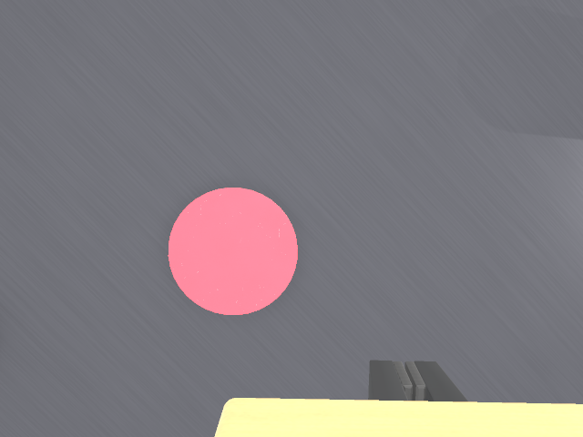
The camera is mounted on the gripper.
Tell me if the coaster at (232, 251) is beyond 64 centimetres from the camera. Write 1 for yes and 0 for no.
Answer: 0
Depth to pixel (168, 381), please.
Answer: 47.1 centimetres or so.
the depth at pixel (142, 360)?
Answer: Looks like 46.9 centimetres.
